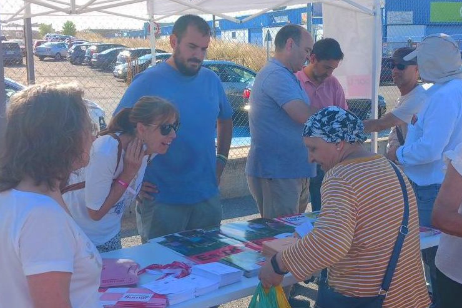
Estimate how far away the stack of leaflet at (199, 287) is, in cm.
232.6
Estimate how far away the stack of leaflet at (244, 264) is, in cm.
262.7
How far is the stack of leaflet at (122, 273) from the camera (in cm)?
238.1
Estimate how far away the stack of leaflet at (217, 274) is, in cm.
242.6
